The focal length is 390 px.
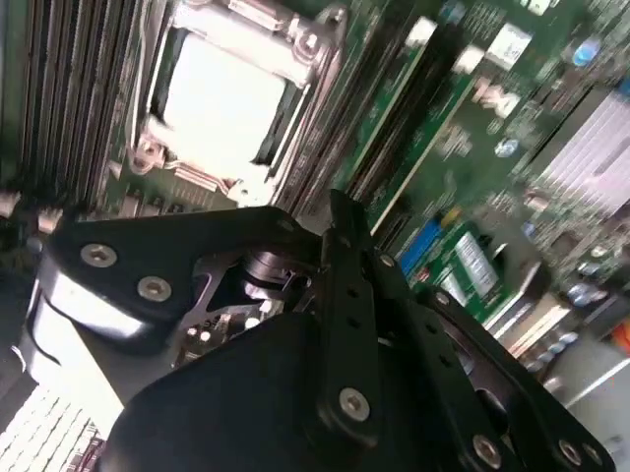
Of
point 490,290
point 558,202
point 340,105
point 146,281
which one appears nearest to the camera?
point 146,281

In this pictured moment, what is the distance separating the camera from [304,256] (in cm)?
12.2

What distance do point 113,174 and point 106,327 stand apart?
14.1 centimetres

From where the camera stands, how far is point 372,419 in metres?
0.064

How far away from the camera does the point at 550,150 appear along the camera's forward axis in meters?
0.168

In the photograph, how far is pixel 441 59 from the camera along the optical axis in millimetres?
154

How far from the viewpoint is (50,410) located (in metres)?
0.321

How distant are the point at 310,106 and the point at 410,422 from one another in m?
0.131

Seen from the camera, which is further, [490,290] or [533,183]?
[533,183]

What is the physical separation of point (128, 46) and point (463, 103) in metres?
0.141

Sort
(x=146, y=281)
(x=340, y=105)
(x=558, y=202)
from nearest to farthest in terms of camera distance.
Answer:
(x=146, y=281) → (x=340, y=105) → (x=558, y=202)

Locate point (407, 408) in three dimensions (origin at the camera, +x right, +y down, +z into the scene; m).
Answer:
(0.019, 0.035, 0.077)

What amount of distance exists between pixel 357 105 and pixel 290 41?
3.8cm

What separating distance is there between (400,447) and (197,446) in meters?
0.035

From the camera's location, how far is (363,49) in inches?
6.13

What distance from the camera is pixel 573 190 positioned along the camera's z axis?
6.80 inches

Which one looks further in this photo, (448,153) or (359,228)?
(448,153)

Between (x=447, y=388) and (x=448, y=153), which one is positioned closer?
(x=447, y=388)

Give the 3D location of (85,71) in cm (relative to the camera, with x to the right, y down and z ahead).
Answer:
(-9.6, -6.8, 16.3)

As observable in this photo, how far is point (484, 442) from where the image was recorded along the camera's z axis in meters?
0.067

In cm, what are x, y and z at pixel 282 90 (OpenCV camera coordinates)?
(-1.3, -5.9, 16.0)

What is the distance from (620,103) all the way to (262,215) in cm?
15.2

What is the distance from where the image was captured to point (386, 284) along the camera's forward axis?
117mm
